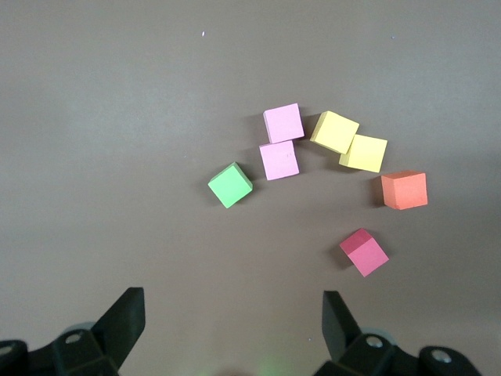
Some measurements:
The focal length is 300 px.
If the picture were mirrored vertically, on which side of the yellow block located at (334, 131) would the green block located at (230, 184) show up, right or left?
Left.
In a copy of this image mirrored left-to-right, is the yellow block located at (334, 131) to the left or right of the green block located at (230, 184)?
Left.
